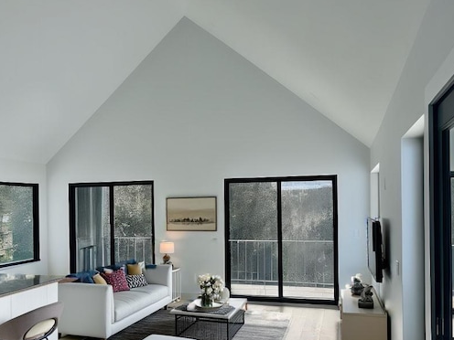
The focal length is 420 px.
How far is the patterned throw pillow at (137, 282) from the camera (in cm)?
645.1
